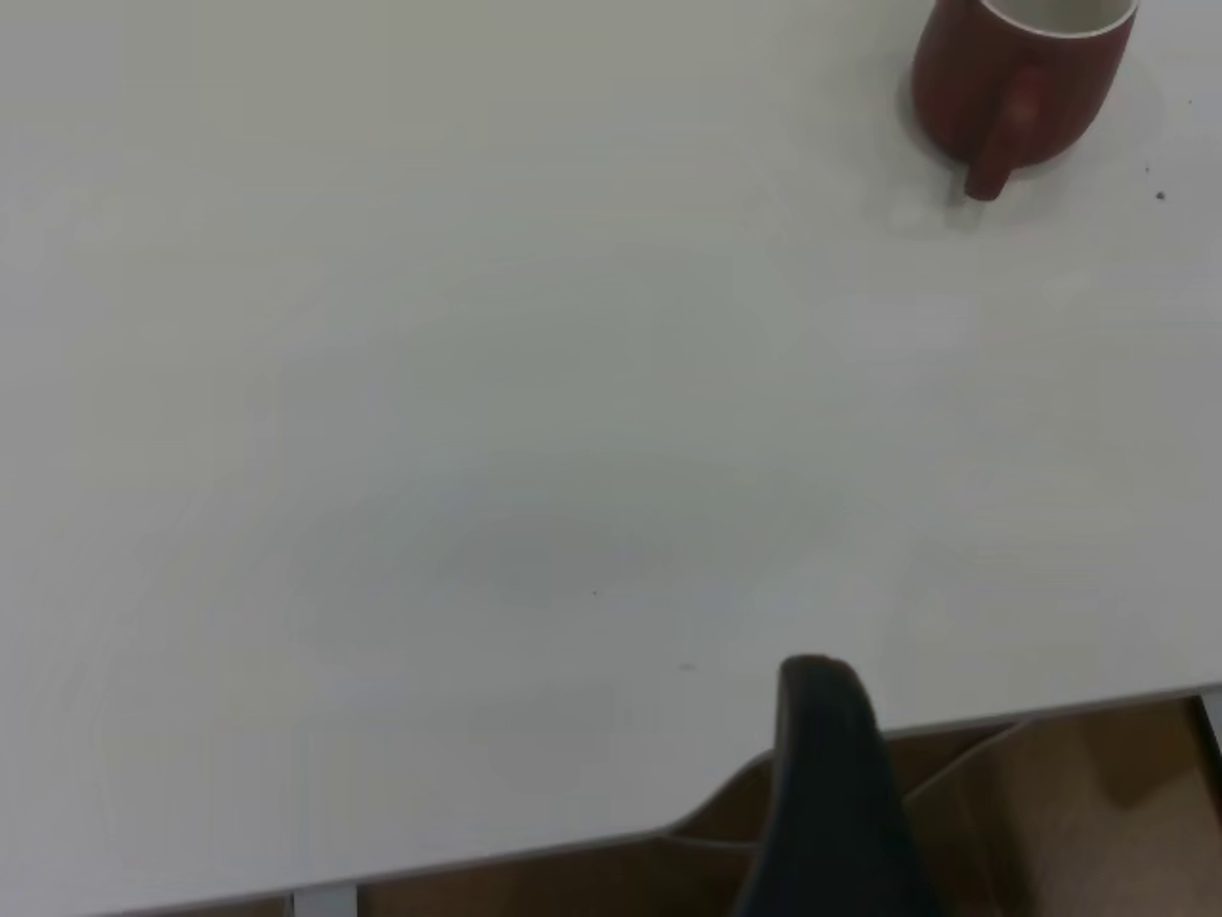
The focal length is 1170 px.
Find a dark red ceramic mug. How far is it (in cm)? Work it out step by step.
Location: (1012, 75)
Edges: (913, 100), (1102, 100)
Span in pixels = 1102 - 913 = 189 px
Real span ≈ 8.7 cm
Distance = focal length * real span / span in pixels = 1170 * 8.7 / 189 = 53.9 cm
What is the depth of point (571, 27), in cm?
61.2
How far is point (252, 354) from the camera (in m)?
0.53
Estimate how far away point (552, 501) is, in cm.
49.7
